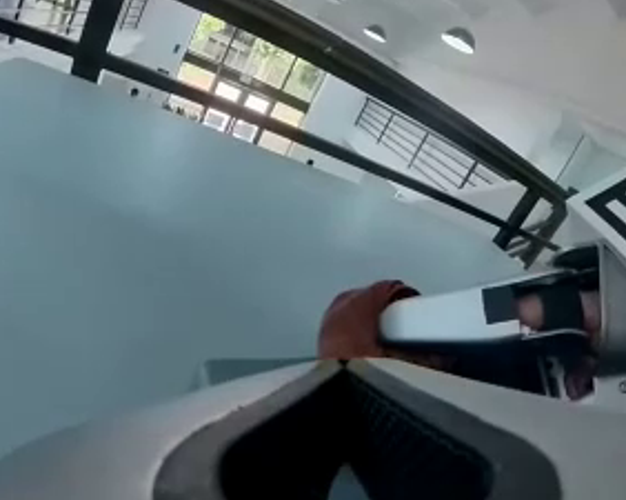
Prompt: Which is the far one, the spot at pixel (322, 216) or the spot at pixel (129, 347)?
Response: the spot at pixel (322, 216)

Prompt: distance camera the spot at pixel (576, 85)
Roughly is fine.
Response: 3615mm

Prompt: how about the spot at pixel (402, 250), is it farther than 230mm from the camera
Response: yes

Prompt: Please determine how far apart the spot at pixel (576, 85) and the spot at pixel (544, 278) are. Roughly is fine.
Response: 5543mm

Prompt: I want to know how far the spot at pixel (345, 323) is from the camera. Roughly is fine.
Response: 202mm

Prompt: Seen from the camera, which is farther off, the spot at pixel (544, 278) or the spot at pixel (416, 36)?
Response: the spot at pixel (416, 36)

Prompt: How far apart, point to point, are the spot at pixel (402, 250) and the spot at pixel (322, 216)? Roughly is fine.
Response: 142mm

